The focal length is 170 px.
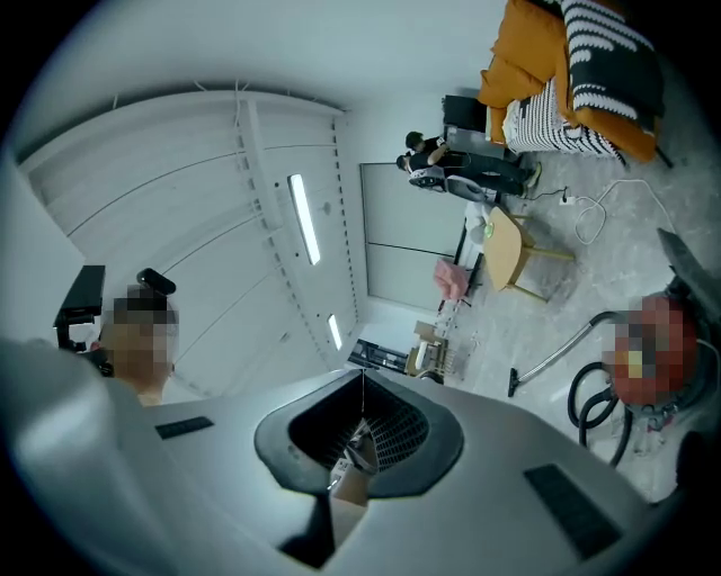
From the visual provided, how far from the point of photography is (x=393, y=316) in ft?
17.141

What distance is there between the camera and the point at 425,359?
109.81 inches

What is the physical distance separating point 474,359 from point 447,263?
6.139 feet

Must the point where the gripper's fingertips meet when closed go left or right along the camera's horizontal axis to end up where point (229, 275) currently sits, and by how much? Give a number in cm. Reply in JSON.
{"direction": "left", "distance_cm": 142.9}

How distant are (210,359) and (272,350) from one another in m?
0.995

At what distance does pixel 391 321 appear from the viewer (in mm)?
5399

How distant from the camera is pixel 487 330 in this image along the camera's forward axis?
2.066m

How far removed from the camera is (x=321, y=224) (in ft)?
9.579

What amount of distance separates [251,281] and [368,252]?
2956mm

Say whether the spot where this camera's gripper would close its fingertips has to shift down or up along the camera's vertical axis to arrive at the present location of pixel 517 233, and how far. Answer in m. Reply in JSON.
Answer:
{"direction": "up", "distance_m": 0.423}

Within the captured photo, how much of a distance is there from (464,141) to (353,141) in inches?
79.42

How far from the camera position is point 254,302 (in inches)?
76.82

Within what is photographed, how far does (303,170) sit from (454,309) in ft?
13.521

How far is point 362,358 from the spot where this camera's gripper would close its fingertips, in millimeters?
8894

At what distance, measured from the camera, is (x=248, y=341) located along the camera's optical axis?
1930 mm

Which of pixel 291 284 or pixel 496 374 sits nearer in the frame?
pixel 496 374

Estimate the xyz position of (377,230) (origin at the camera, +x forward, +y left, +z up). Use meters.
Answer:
(3.770, -0.366, 1.315)

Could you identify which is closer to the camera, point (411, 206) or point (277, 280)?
point (277, 280)

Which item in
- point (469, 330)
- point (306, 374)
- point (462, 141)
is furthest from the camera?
point (306, 374)

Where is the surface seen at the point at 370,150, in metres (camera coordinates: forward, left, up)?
(2.542, -0.144, 2.442)

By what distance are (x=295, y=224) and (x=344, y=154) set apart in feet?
5.771

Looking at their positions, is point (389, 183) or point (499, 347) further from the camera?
point (389, 183)

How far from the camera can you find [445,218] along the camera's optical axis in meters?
2.985

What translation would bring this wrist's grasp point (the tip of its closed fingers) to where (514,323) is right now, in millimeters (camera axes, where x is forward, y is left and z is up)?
(1294, -1588, -322)

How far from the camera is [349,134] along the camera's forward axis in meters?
2.438

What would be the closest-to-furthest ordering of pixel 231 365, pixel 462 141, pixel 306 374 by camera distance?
pixel 462 141 < pixel 231 365 < pixel 306 374

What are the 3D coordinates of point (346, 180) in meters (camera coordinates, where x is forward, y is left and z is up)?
(3.076, 0.310, 2.144)
